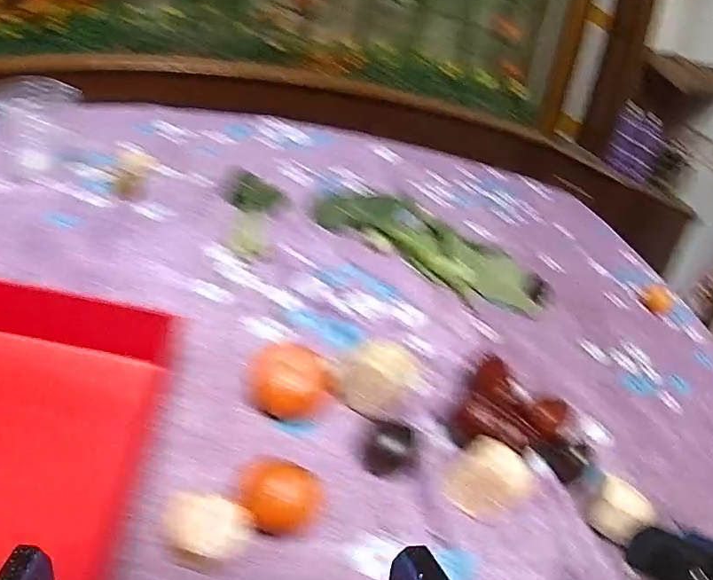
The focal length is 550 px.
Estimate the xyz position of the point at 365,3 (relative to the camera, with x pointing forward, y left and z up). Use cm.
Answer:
(132.0, -6.8, 76.5)

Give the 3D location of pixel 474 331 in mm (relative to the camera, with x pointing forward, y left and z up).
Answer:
(374, -82, -26)

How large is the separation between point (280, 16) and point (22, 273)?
1.191 meters

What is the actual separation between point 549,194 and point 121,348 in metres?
0.708

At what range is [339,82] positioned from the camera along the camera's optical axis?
1323mm

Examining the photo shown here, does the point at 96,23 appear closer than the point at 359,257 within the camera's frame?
No

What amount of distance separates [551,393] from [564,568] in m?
0.138

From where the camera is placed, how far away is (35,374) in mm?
225

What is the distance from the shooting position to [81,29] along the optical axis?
43.92 inches

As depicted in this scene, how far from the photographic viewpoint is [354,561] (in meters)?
0.197

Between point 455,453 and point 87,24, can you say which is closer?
point 455,453

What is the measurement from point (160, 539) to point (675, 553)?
0.647 ft

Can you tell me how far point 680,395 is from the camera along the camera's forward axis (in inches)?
16.25

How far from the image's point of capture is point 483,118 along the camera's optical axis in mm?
1447

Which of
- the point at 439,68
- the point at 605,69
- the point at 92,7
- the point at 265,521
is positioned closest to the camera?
the point at 265,521

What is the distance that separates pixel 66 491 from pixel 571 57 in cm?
165.1

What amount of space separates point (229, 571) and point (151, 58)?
1286mm

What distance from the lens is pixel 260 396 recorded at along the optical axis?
0.245 metres

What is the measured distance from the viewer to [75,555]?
0.159 m

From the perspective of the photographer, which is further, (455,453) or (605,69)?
(605,69)

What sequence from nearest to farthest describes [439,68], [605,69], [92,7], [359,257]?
[359,257], [92,7], [439,68], [605,69]

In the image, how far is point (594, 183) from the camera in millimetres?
1529

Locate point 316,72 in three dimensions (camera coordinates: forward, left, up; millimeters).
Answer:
(1328, 75, 562)
